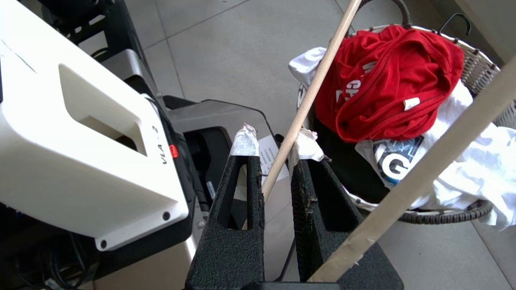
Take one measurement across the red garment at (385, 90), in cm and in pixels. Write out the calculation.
Real size ≈ 19.4 cm
Endpoints: (362, 139), (415, 30)
Size in the image = √((415 - 362)² + (139 - 30)²) = 121 px
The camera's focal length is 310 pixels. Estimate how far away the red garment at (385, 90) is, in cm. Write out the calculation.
Depth = focal length · real size / size in the image = 310 · 19.4 / 121 = 49.7 cm
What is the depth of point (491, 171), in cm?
46.1
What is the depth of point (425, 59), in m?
0.521
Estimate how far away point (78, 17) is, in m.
0.551
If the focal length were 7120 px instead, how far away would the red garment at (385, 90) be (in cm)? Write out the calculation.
Depth = focal length · real size / size in the image = 7120 · 19.4 / 121 = 1141.6 cm
